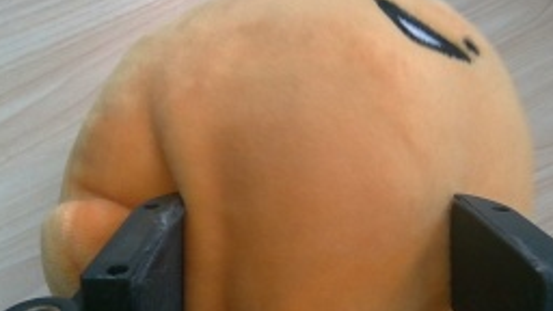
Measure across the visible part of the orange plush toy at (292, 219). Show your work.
True size ≈ 8.8 cm
Endpoints: (77, 146), (447, 273)
Size in the image = √((447 − 77)² + (273 − 146)²) = 391 px
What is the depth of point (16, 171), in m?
0.198
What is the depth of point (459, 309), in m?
0.096
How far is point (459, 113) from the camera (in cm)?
10.7
